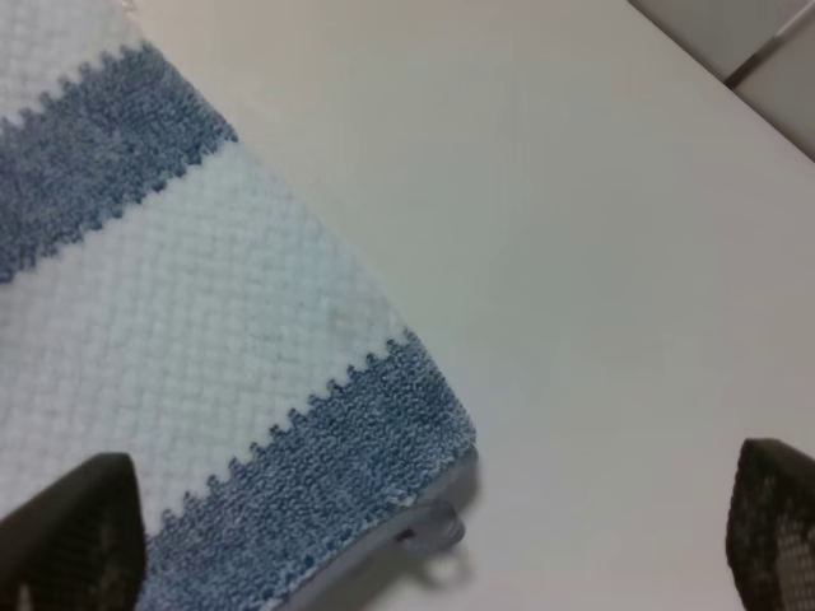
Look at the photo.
[request] Determine the axial distance between the fingertips and the towel at x=192, y=355.
[reply] 136 millimeters.
[request] My fingers vs the towel at x=192, y=355: how far apart, left to right?
[reply] 70 millimeters to the left.
